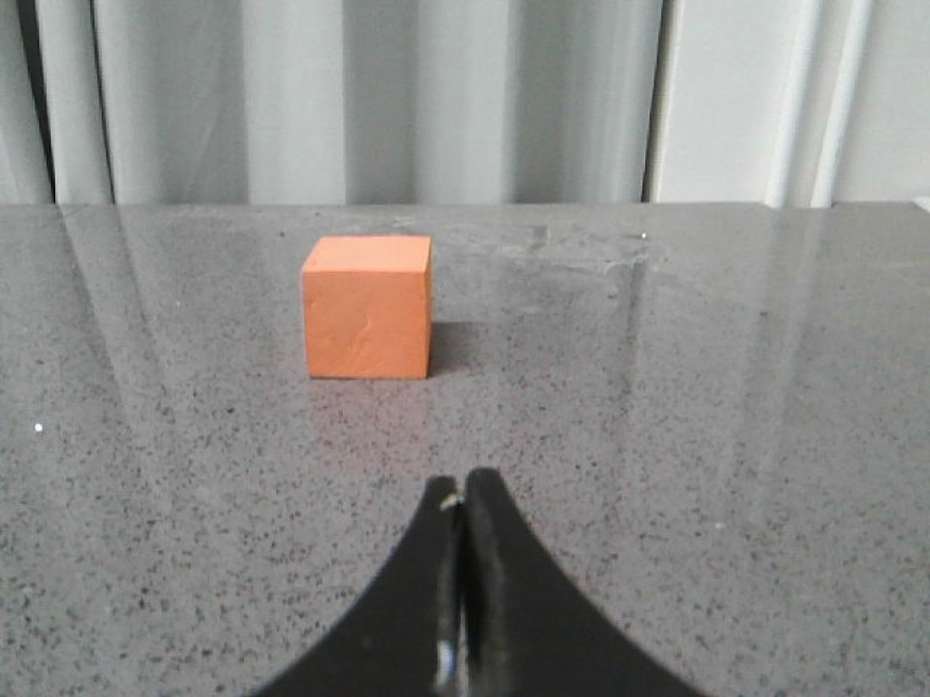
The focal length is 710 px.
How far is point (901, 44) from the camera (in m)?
0.66
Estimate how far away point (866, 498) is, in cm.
28.2
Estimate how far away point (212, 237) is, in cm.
61.0
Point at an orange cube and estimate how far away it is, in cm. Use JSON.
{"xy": [366, 283], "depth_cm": 35.1}
